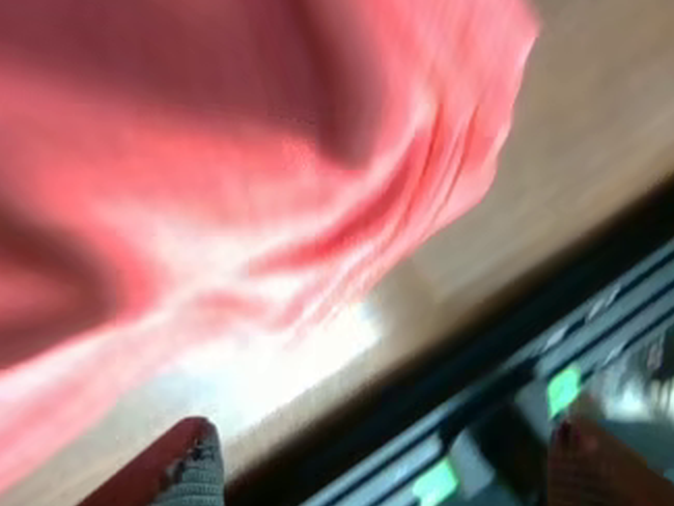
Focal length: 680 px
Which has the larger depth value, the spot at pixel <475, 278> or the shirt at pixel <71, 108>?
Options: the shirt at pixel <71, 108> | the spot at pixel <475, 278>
the spot at pixel <475, 278>

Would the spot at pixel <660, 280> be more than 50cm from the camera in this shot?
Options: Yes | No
No

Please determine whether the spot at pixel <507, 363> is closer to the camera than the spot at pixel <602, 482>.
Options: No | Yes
No

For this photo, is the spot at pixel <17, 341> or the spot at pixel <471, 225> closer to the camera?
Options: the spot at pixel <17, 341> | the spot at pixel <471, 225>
the spot at pixel <17, 341>

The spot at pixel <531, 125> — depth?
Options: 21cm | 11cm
21cm

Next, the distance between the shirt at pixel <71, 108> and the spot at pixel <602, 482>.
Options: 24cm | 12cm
12cm

